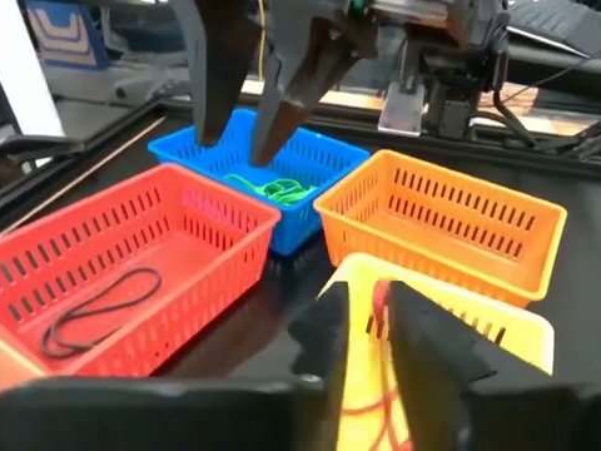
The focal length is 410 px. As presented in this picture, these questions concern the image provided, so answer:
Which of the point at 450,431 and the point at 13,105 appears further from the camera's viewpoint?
the point at 13,105

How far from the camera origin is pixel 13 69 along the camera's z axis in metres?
1.60

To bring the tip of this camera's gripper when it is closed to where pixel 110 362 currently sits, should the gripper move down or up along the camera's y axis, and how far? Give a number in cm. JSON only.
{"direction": "down", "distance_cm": 4.3}

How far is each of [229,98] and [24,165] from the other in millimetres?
285

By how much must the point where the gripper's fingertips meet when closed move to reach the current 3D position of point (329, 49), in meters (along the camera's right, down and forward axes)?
(-0.005, -0.100, 0.076)

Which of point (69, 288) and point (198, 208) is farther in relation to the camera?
point (198, 208)

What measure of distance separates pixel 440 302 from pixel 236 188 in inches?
6.18

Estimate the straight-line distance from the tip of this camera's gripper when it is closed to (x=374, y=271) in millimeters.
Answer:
124

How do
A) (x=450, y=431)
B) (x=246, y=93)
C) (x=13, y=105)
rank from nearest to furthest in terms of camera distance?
(x=450, y=431)
(x=246, y=93)
(x=13, y=105)

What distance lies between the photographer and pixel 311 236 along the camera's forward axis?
1.088ft

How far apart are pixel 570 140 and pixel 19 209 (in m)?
0.55

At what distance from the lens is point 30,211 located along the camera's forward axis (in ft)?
1.19

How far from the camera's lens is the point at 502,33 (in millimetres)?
385

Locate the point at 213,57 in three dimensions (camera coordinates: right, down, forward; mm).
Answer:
(-42, -82, 202)

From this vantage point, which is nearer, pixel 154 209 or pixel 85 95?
pixel 154 209

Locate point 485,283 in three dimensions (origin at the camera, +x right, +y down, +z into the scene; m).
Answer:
(0.104, 0.033, 0.220)

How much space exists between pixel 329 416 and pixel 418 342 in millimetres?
24

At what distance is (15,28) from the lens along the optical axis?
5.145 ft

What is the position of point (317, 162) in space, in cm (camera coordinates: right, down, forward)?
(1.6, -5.8, 37.4)

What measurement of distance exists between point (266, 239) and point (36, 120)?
1.81 metres

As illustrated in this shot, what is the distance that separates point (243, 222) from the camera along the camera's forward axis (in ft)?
0.94

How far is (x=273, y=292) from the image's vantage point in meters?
0.29

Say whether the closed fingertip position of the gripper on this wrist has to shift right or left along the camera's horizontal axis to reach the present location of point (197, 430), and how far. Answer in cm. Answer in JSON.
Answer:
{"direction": "left", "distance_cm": 2.8}

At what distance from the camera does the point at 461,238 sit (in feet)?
1.08

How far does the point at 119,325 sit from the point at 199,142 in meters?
0.13

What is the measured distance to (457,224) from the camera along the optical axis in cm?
32.8

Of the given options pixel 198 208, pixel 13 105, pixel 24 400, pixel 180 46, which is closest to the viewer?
pixel 24 400
